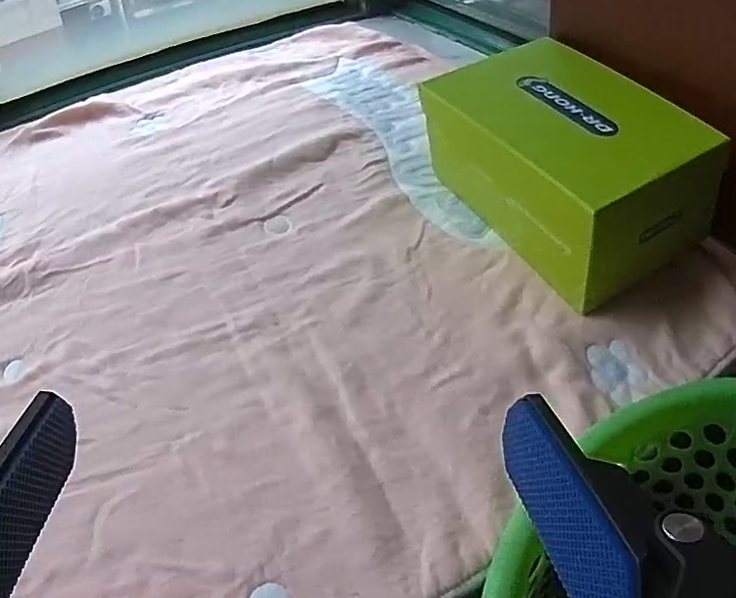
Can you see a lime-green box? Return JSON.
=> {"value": true}
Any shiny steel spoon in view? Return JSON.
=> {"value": false}
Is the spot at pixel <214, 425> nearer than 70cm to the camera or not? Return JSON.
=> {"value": true}
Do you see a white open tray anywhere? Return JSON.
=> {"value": false}
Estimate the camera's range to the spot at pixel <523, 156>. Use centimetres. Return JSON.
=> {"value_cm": 37.2}
